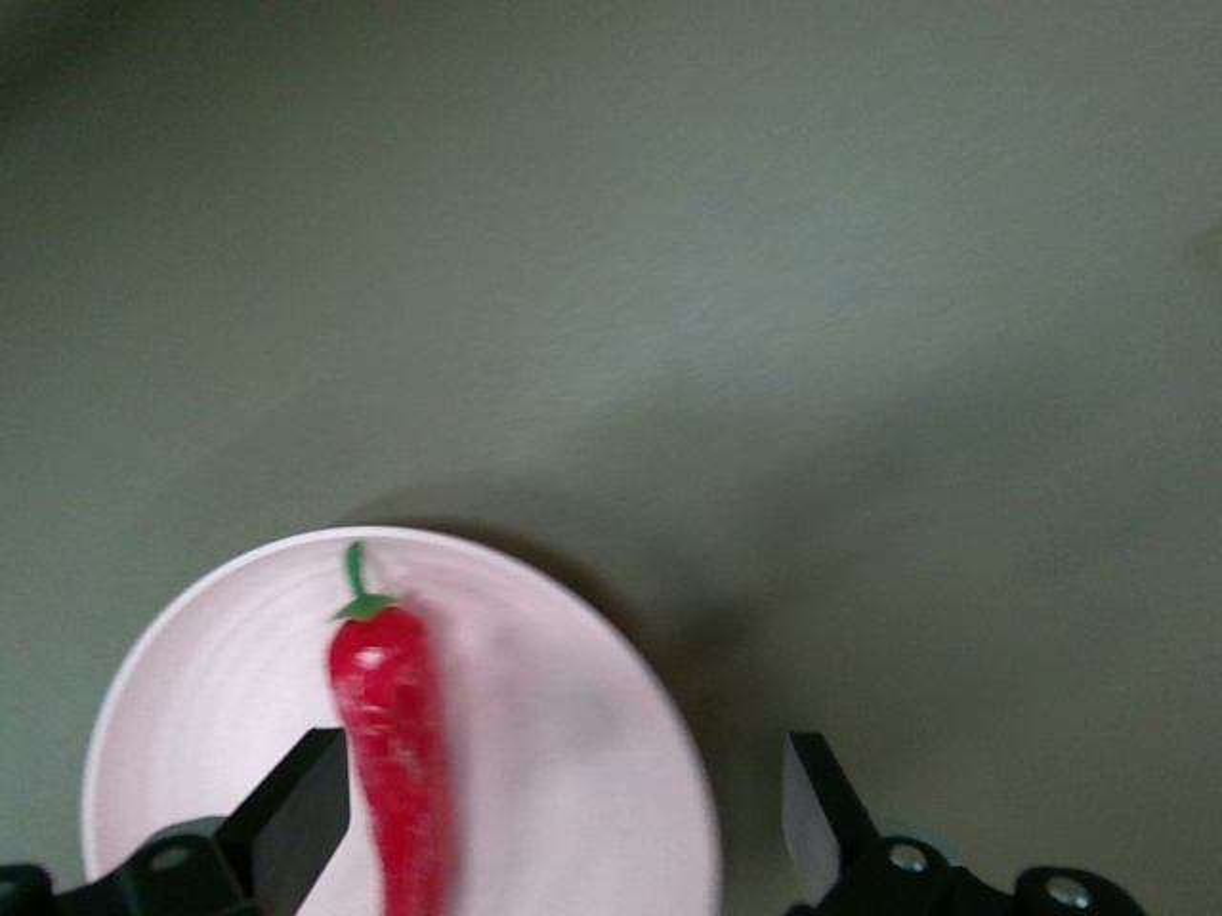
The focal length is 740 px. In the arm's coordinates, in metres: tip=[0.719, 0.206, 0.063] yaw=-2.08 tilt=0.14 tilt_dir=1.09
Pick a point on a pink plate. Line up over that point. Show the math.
Pink plate: pixel (587, 819)
Going straight down, the gripper lands at: (607, 660)
Error right in the picture ≈ -0.009 m
Error up in the picture ≈ -0.058 m
Picture right, in the arm's axes = (cos(yaw), sin(yaw)) = (cos(-2.08), sin(-2.08)) = (-0.487, -0.873)
Picture up, in the arm's axes = (-sin(yaw), cos(yaw)) = (0.873, -0.487)
Move = error right × picture right + error up × picture up = -0.009 × (-0.487, -0.873) + (-0.058) × (0.873, -0.487) = (-0.046, 0.036) m
Goal = tip + move = (0.719, 0.206) + (-0.046, 0.036) = (0.673, 0.242) m
Length of the move = √((-0.046)² + 0.036²) = 0.058 m
Already lined up (within 0.02 m)? 0.058 ≥ 0.02, so no
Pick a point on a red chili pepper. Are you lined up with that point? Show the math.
Red chili pepper: pixel (379, 659)
Going straight down, the gripper lands at: (607, 660)
Error right in the picture ≈ -0.065 m
Error up in the picture ≈ 0.002 m
Picture right, in the arm's axes = (cos(yaw), sin(yaw)) = (cos(-2.08), sin(-2.08)) = (-0.487, -0.873)
Picture up, in the arm's axes = (-sin(yaw), cos(yaw)) = (0.873, -0.487)
Move = error right × picture right + error up × picture up = -0.065 × (-0.487, -0.873) + 0.002 × (0.873, -0.487) = (0.033, 0.056) m
Goal = tip + move = (0.719, 0.206) + (0.033, 0.056) = (0.752, 0.262) m
Length of the move = √(0.033² + 0.056²) = 0.065 m
Lined up (within 0.02 m)? 0.065 ≥ 0.02, so no
